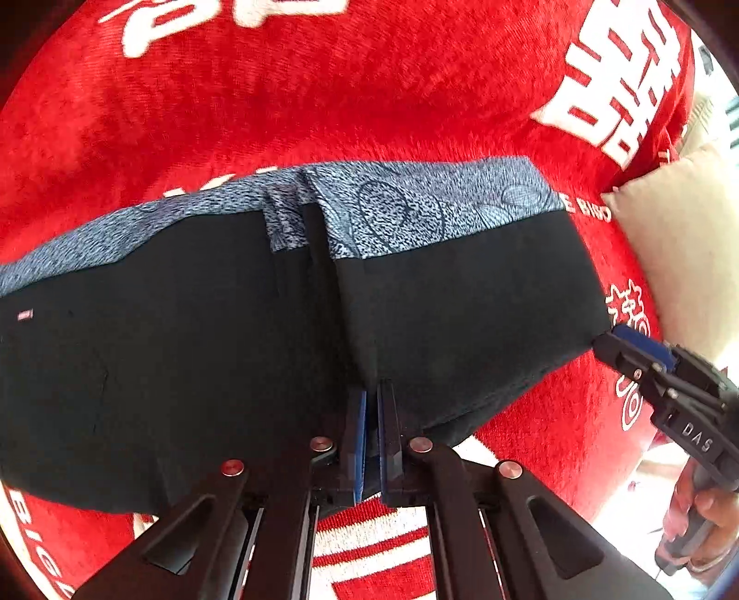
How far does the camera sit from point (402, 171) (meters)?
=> 0.159 m.
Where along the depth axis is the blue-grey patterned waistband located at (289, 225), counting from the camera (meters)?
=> Estimated at 0.141 m.
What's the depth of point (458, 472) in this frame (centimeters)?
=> About 6.2 cm.
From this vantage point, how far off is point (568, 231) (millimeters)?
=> Depth: 174 mm.
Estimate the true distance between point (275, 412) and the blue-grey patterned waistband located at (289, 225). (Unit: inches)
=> That's roughly 3.7 in.
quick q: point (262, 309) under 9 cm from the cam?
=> No
